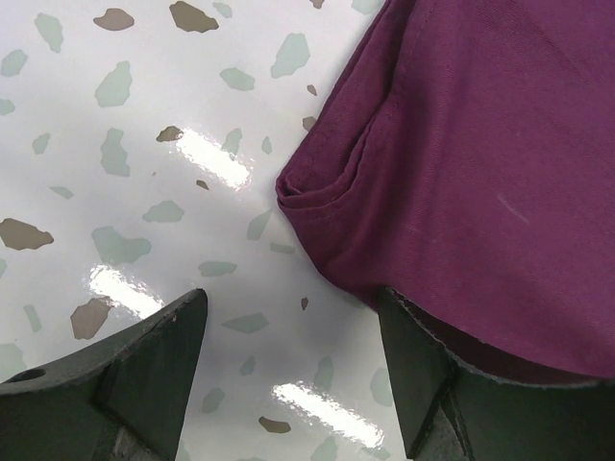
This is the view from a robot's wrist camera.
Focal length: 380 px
In this image, the depth of the cloth near x=449, y=180 is roughly 0.157 m.
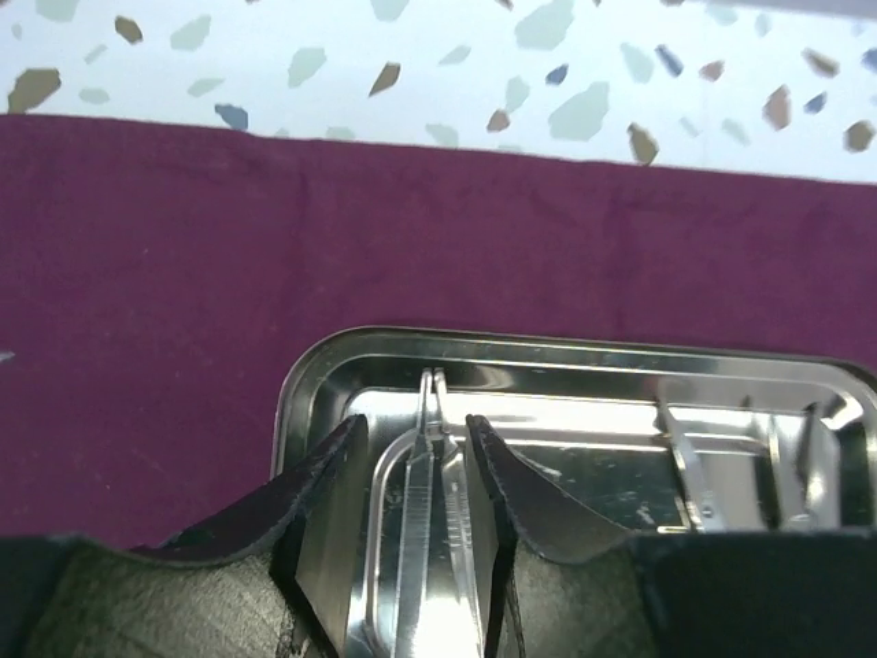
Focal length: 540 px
In this image, the depth of the tray near x=570, y=403 is roughly 0.209 m.
